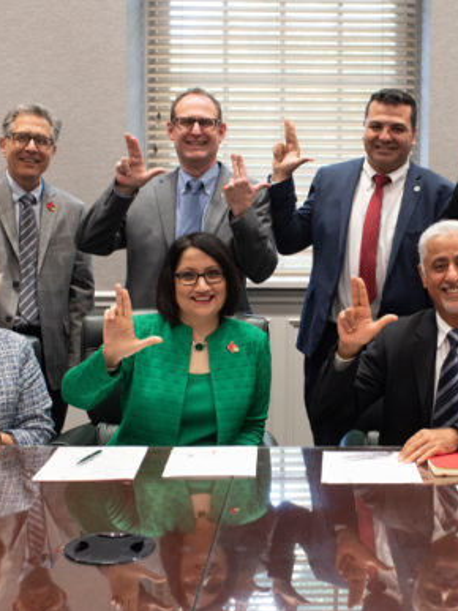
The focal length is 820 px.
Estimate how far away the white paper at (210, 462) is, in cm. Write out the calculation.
Opposite edges: (166, 462), (258, 462)
Actual span ≈ 22.5 cm
Span in the image = 258 - 166 = 92 px
Distance = focal length × actual span / span in the image = 820 × 22.5 / 92 = 200.5 cm
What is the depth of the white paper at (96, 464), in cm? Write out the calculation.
Opposite edges: (40, 466), (141, 465)
Actual span ≈ 24.2 cm
Span in the image = √((141 - 40)² + (466 - 465)²) = 101 px
Distance = focal length × actual span / span in the image = 820 × 24.2 / 101 = 196.5 cm
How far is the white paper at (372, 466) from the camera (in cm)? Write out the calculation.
Opposite edges: (321, 468), (418, 468)
Actual span ≈ 22.9 cm
Span in the image = 418 - 321 = 97 px
Distance = focal length × actual span / span in the image = 820 × 22.9 / 97 = 193.6 cm
